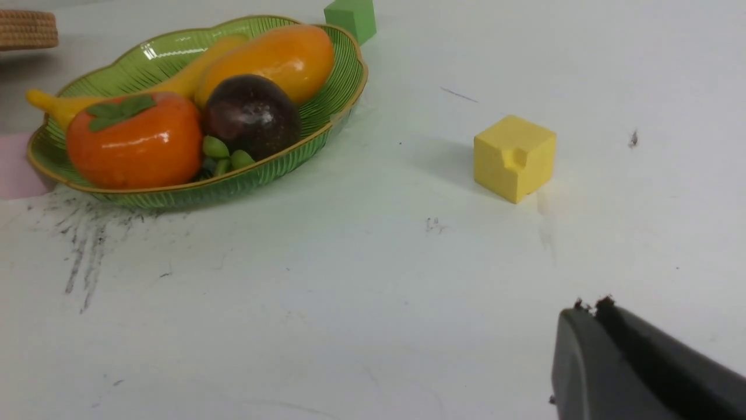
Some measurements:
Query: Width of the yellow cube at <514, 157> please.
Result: 5.2 centimeters
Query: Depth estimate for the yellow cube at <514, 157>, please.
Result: 30.9 centimeters
